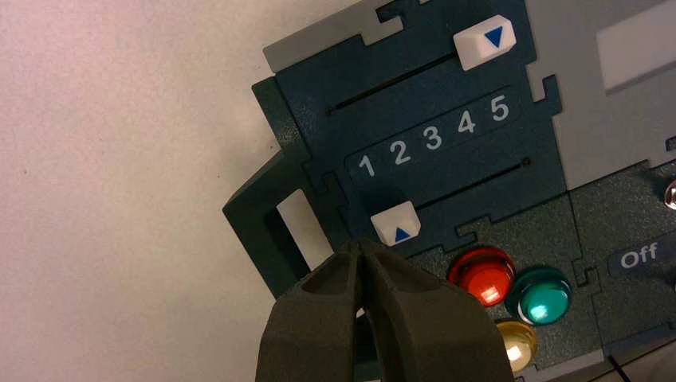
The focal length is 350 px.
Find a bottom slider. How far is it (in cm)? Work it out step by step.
Pixel: (395, 224)
Edge pixels: (376, 233), (417, 216)
Span in the image = √((417 − 376)² + (233 − 216)²) = 44 px
Actual span ≈ 1.9 cm
Depth = focal length × actual span ÷ span in the image = 350 × 1.9 ÷ 44 = 15.1 cm
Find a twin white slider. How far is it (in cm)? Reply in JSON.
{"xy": [484, 41], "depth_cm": 12.0}
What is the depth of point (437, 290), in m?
0.087
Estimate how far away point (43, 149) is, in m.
0.227
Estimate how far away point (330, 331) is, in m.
0.072
